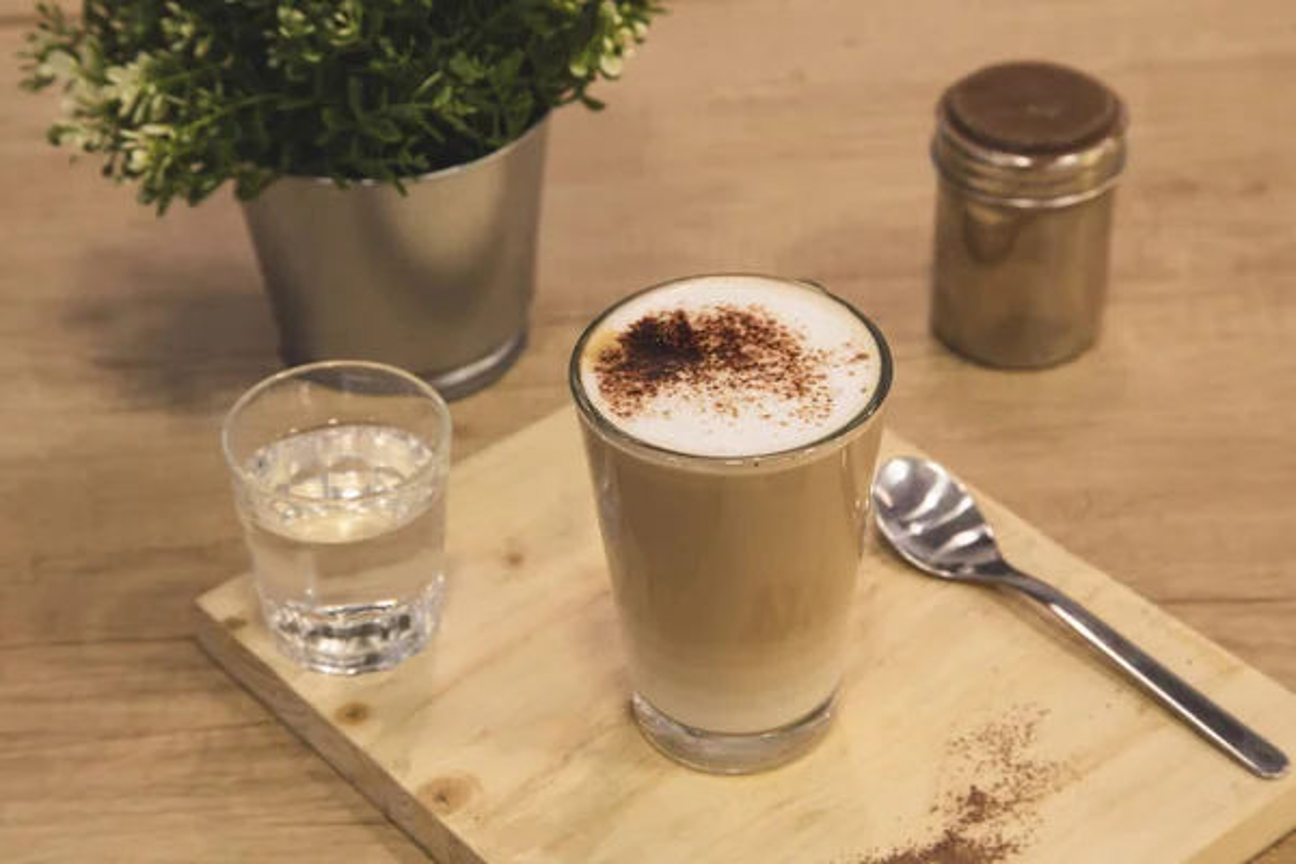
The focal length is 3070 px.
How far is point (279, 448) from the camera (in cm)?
92.8
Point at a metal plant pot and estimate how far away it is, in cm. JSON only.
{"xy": [407, 266], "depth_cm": 97.6}
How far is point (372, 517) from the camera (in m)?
0.877
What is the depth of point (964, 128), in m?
0.976
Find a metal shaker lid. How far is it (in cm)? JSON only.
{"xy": [1031, 135], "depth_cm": 97.0}
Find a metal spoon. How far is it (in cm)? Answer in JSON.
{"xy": [977, 558], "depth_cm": 90.4}
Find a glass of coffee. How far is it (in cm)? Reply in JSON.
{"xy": [731, 504], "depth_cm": 79.2}
